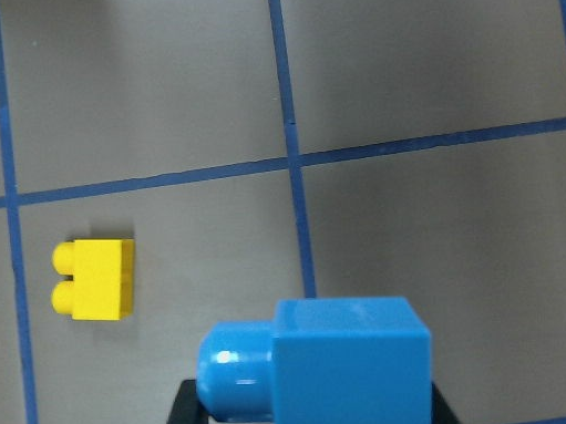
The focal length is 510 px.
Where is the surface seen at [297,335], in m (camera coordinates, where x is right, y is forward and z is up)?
(0.003, 0.123, -0.030)

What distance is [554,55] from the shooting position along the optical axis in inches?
16.89

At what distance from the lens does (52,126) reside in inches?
16.88

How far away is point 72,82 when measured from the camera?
43.0 centimetres

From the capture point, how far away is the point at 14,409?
41.8cm

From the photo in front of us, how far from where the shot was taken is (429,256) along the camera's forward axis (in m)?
0.422

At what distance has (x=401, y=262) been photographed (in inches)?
16.60

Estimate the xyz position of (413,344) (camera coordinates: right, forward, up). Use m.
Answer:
(0.030, 0.120, -0.031)

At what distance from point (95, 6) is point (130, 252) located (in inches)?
8.32

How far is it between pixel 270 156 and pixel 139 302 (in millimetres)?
163

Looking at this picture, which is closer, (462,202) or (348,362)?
(348,362)

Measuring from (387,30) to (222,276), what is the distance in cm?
24.6

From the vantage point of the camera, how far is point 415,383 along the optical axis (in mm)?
121

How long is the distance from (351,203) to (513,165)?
0.445 feet

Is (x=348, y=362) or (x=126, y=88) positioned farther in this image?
(x=126, y=88)

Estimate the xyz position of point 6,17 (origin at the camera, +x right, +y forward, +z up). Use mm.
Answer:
(-236, 434, 166)

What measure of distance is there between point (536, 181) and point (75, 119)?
38.5cm

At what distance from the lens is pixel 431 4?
1.417ft

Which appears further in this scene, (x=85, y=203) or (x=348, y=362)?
(x=85, y=203)

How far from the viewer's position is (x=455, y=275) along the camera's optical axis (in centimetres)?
42.1
